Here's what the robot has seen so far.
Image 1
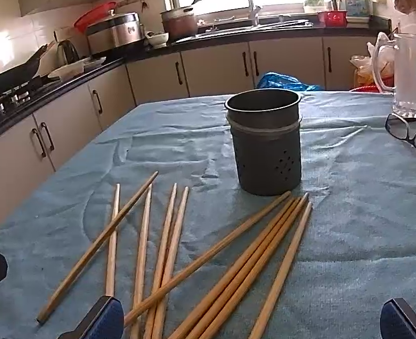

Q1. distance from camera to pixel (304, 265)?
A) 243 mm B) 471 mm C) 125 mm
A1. A) 243 mm

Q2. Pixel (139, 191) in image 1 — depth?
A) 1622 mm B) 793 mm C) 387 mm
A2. C) 387 mm

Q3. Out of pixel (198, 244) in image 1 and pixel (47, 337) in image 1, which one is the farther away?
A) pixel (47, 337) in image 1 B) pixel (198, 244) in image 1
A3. B) pixel (198, 244) in image 1

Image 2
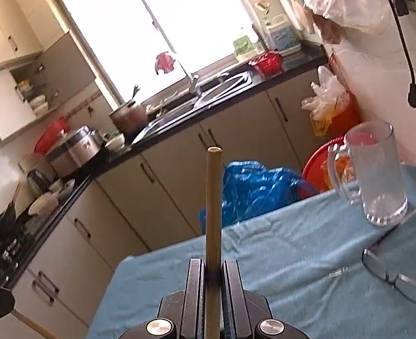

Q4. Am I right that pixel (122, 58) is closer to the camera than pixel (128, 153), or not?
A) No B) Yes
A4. A) No

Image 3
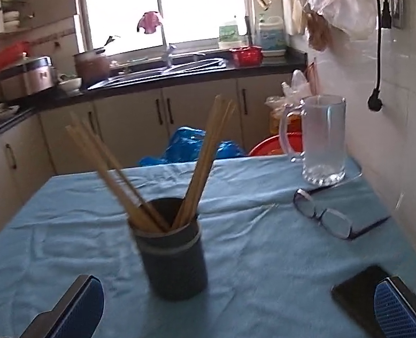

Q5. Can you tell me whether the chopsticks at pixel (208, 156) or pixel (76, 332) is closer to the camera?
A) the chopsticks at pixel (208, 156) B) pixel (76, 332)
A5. B) pixel (76, 332)

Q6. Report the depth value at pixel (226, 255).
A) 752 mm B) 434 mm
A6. B) 434 mm

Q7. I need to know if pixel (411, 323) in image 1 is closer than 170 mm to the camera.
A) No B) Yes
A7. B) Yes

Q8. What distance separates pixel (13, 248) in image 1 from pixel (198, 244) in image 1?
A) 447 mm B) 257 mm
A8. B) 257 mm

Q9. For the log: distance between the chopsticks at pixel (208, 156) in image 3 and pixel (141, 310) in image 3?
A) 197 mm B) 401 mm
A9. A) 197 mm

